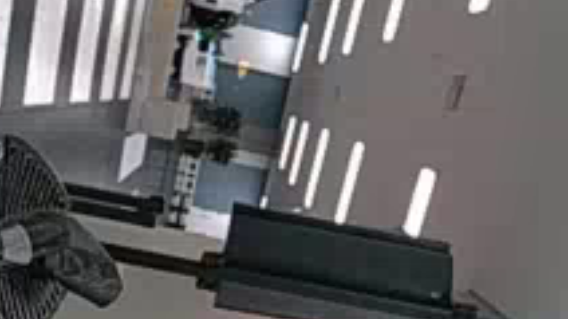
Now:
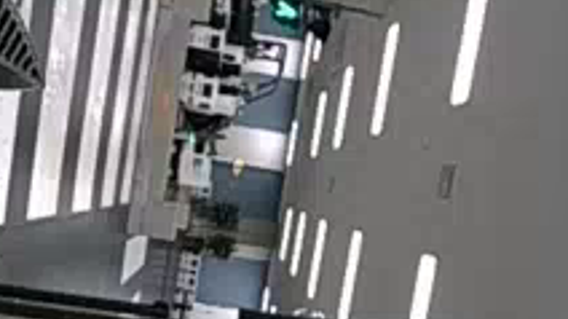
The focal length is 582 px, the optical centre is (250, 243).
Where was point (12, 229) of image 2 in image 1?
[8, 113]
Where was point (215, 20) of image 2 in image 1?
out of view
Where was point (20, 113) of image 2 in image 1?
out of view
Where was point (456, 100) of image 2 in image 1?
[475, 7]
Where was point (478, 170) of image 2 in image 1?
[488, 83]
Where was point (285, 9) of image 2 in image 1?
out of view
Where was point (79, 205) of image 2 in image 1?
[77, 95]
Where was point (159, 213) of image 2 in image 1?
[159, 111]
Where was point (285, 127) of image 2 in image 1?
[294, 30]
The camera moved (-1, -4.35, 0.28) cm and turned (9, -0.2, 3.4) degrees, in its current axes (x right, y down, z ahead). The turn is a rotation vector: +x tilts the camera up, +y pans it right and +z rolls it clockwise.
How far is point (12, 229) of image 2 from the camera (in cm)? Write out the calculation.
Match in image 1: (8, 113)
Lens distortion: small
Without the rotation = (8, 113) rotated by (-9, 0.2, -3.4) degrees = (11, 221)
Shift in y = 221 - 229 = -8 px, too small to triangulate
Estimated depth ≈ 281.6 cm
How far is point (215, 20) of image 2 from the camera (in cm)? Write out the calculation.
Match in image 1: out of view, so can't triangulate
Estimated depth ≈ 752.4 cm
